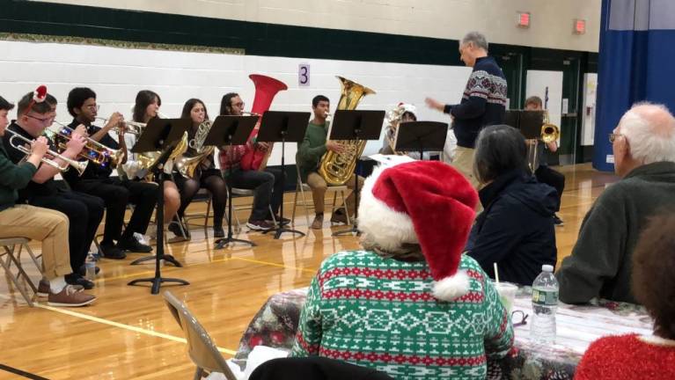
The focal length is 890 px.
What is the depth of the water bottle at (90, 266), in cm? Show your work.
Edges: (91, 252), (91, 280)
Physical size ≈ 19.6 cm
Size in the image = 280 − 252 = 28 px
Distance from the camera = focal length × physical size ÷ size in the image = 890 × 19.6 ÷ 28 = 623.0 cm
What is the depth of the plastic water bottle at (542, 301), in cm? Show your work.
Edges: (546, 264), (542, 346)
Physical size ≈ 24.1 cm
Size in the image = √((546 − 542)² + (346 − 264)²) = 82 px
Distance from the camera = focal length × physical size ÷ size in the image = 890 × 24.1 ÷ 82 = 261.6 cm
